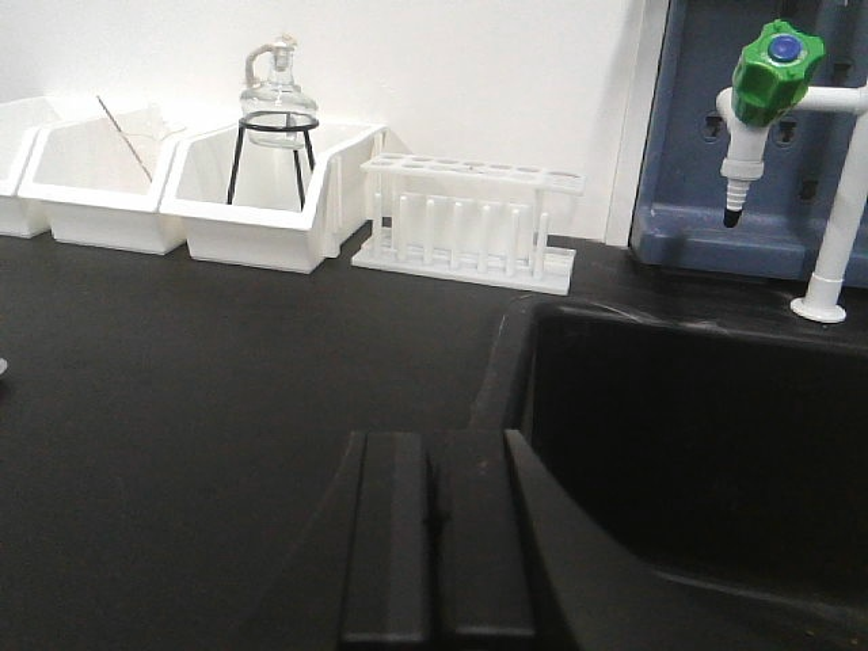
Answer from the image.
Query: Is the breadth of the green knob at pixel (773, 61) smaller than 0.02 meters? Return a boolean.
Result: false
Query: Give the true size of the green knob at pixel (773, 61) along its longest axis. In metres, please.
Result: 0.073
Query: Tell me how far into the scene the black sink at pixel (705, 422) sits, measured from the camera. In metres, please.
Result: 0.659
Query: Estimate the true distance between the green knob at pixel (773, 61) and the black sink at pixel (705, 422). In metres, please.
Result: 0.354
